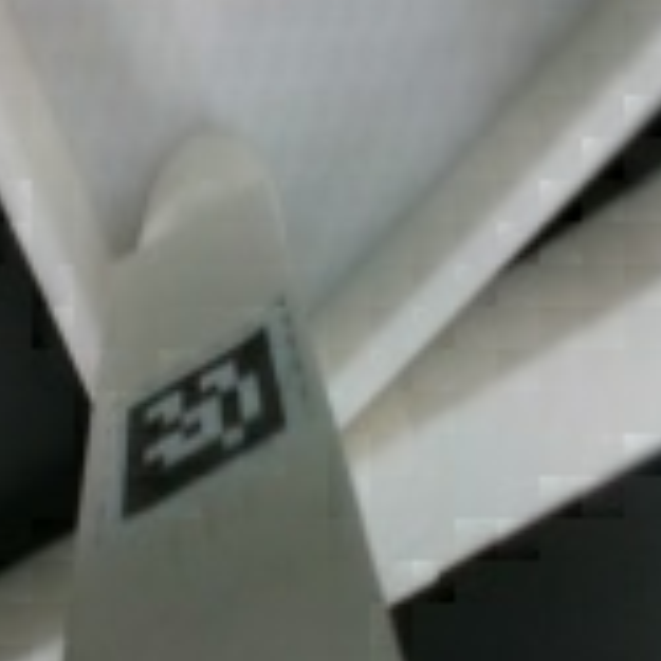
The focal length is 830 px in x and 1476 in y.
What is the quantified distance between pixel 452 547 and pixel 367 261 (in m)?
0.041

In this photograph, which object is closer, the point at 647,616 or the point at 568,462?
the point at 568,462

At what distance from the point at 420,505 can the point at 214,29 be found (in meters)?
0.072

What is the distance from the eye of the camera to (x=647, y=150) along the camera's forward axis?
194 mm

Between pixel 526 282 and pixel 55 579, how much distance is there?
11.3 centimetres

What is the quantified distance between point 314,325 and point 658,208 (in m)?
0.076

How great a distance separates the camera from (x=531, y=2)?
0.605 ft

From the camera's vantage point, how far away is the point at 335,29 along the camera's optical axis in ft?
0.595

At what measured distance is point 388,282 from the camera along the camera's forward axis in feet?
0.614

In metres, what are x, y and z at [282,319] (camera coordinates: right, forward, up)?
(-0.007, 0.126, 0.001)

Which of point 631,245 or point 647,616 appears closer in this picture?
point 631,245

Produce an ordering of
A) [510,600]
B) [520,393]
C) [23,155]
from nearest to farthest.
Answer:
[23,155] < [520,393] < [510,600]

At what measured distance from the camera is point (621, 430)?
0.586 feet

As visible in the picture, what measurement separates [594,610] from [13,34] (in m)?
0.161

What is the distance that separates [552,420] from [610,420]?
1.2cm

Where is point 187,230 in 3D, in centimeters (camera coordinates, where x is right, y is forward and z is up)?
(-2.8, 16.2, 1.1)

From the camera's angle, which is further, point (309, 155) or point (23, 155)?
point (309, 155)

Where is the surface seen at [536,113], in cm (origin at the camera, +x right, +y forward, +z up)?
(4.5, 18.8, 2.7)

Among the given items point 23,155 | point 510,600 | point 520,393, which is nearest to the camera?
point 23,155

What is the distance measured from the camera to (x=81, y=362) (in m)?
0.164

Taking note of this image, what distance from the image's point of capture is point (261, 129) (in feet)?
0.604

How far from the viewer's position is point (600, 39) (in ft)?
0.612

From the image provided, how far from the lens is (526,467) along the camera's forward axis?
0.178 metres
